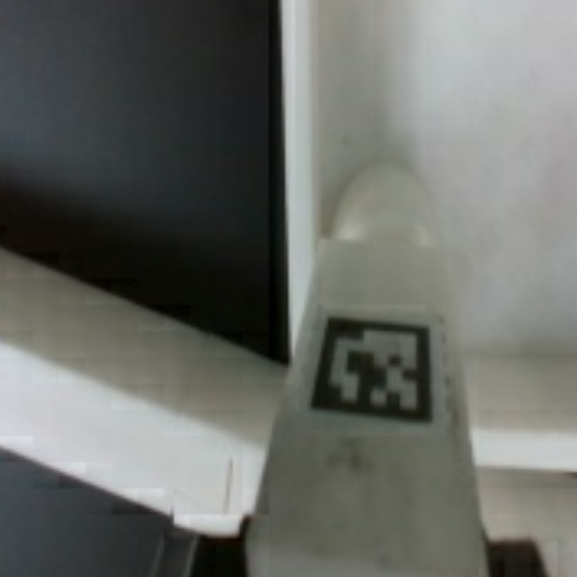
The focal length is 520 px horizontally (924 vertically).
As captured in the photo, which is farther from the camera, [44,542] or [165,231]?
[44,542]

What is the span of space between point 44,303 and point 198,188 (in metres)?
0.050

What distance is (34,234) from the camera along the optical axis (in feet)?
0.572

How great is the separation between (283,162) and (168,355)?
49 mm

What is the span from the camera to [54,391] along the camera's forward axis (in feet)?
0.497

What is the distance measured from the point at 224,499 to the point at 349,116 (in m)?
0.073

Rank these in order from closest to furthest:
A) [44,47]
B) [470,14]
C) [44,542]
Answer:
1. [470,14]
2. [44,47]
3. [44,542]

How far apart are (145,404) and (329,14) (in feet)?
0.265

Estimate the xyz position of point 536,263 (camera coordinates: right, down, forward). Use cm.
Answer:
(7.5, -0.4, 15.2)

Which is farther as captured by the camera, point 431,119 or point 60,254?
point 60,254

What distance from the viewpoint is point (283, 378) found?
0.559ft

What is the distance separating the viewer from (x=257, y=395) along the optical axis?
0.163 meters

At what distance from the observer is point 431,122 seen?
147 millimetres

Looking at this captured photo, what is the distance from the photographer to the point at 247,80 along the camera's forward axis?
0.154m

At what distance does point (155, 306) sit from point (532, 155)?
0.120 meters

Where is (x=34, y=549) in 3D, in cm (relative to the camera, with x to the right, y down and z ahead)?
(-9.6, 5.6, 20.4)

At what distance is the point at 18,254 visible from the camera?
176 millimetres

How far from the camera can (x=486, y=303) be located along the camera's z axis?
0.514 ft

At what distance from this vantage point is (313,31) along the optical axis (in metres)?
0.143

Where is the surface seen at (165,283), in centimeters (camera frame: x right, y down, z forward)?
(-4.0, -0.1, 17.2)

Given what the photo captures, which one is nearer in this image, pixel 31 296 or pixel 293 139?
pixel 293 139

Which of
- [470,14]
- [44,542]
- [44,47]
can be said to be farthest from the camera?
[44,542]

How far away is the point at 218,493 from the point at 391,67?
8.6cm
